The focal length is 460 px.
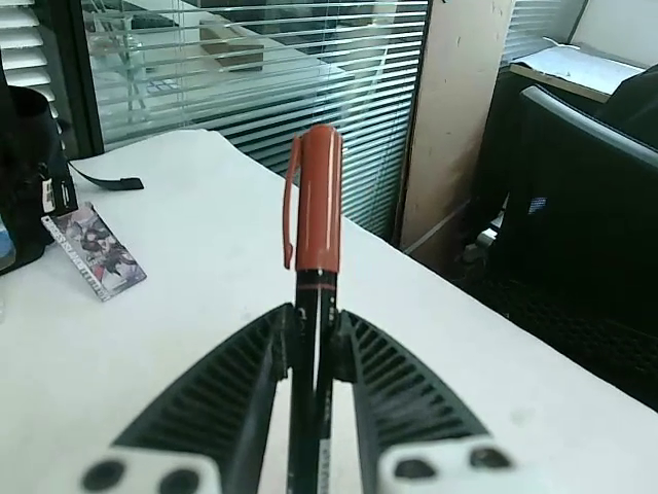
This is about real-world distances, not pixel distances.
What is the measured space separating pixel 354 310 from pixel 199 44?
520 mm

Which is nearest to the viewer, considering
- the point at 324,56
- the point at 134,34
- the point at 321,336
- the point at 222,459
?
the point at 222,459

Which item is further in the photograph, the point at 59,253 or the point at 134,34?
the point at 134,34

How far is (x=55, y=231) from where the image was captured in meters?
0.448

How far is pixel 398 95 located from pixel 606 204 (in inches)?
27.33

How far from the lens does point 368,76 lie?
1029 mm

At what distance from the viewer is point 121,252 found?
1.547 ft

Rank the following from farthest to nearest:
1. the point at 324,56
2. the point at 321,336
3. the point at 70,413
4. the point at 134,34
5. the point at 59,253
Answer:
1. the point at 324,56
2. the point at 134,34
3. the point at 59,253
4. the point at 70,413
5. the point at 321,336

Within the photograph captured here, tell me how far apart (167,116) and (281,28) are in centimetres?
25.9

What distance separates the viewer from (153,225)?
54.8cm

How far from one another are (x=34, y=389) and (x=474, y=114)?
110.8 cm

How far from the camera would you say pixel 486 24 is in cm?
104.8

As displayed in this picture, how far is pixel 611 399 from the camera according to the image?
0.412 meters

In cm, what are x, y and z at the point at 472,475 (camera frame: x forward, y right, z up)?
(7.4, 2.1, -3.6)

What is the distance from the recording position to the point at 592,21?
1648mm

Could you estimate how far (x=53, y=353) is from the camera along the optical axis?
15.53 inches

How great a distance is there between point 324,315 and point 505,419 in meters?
0.315

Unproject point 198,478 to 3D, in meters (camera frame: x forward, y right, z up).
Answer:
(0.072, -0.022, -0.036)

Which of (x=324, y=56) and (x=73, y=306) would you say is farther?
(x=324, y=56)

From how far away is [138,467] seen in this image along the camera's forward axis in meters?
0.072

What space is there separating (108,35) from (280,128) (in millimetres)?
356

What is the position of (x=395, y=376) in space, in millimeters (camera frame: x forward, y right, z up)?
(104, 13, -29)

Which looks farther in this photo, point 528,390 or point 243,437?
point 528,390
